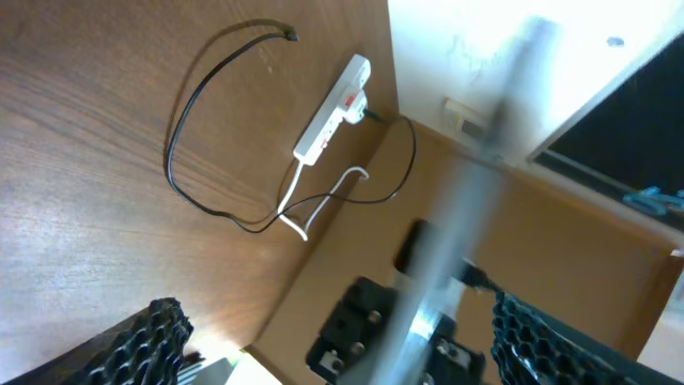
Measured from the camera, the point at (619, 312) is 820 mm away.
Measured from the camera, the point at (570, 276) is 860 mm away.
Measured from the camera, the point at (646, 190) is 740 mm away.
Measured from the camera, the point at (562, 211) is 899 mm away.
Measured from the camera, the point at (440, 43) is 621 mm away.
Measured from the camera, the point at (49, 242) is 288 mm away.
